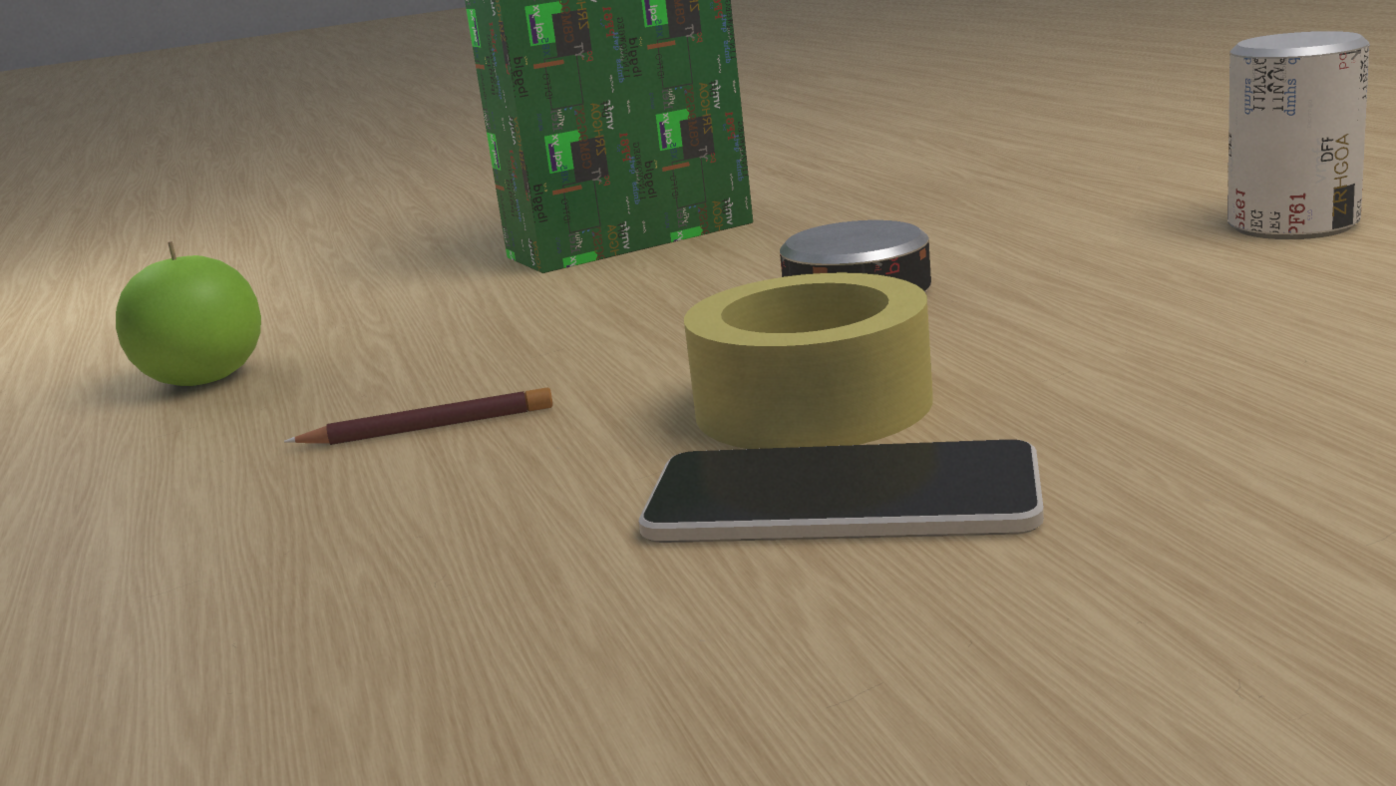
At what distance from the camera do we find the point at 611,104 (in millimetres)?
932

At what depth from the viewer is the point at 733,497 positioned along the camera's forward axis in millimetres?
538

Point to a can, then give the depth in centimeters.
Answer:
(1296, 134), 78.7 centimeters

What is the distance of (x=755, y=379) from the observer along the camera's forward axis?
1.934 feet

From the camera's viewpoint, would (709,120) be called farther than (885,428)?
Yes

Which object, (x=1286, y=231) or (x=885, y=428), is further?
(x=1286, y=231)

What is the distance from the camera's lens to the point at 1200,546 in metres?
0.48

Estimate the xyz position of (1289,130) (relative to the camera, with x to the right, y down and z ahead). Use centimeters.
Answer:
(33.6, -14.9, 78.8)

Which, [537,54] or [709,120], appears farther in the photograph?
[709,120]

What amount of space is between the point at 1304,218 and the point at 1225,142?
1.006ft

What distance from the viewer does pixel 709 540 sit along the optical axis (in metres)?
0.52

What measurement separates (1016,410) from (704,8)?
452 millimetres

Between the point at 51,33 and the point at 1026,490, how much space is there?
375.0 centimetres

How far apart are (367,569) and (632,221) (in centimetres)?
47.3

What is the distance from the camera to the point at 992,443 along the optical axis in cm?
55.9

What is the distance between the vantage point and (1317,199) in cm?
79.8

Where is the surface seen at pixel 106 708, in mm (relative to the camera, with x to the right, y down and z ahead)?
(-194, 104, 456)

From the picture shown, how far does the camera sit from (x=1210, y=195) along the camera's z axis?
934 millimetres
